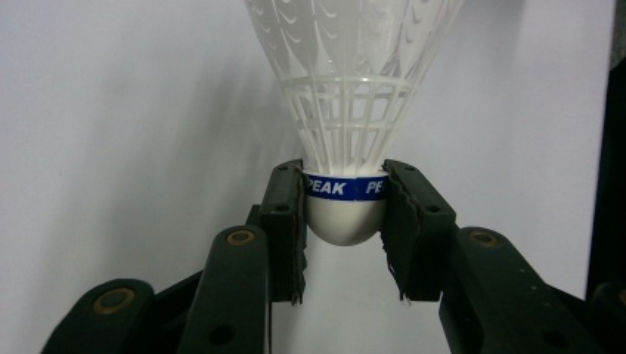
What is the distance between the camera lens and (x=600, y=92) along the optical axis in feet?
0.590

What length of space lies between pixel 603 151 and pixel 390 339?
18.2 cm

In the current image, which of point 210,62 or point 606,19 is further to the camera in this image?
point 606,19

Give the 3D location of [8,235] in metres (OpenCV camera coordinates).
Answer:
(-0.130, 0.025, 0.136)

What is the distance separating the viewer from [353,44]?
0.208ft

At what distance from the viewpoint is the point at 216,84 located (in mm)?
154

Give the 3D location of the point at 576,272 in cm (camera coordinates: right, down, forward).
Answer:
(13.7, 4.9, 16.5)

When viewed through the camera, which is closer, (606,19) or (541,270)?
(541,270)

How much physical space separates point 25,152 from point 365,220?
15.5 cm

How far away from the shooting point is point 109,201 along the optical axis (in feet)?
0.468

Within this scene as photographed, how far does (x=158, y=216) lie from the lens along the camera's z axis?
144mm

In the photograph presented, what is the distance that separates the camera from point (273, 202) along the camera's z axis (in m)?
0.075

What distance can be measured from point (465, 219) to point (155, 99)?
162 millimetres

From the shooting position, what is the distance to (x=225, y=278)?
0.057 meters

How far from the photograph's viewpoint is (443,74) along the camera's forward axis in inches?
6.66

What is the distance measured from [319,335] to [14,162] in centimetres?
15.6

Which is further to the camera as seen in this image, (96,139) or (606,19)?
(606,19)
